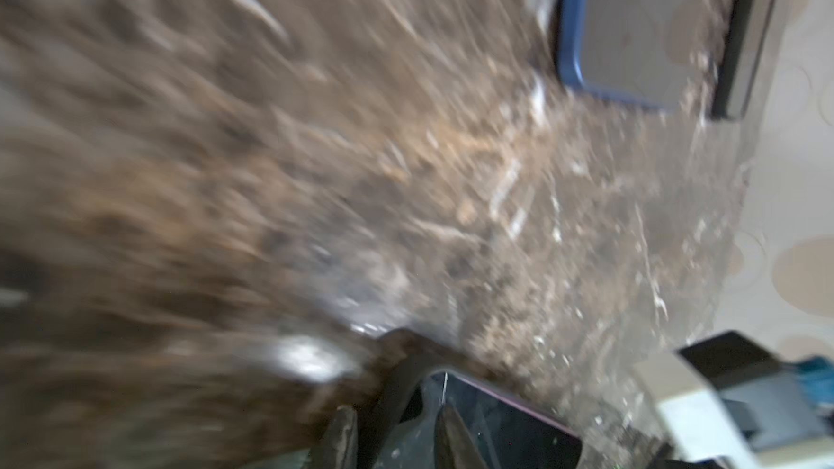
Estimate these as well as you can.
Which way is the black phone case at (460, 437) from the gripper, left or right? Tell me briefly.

The black phone case at (460, 437)? right.

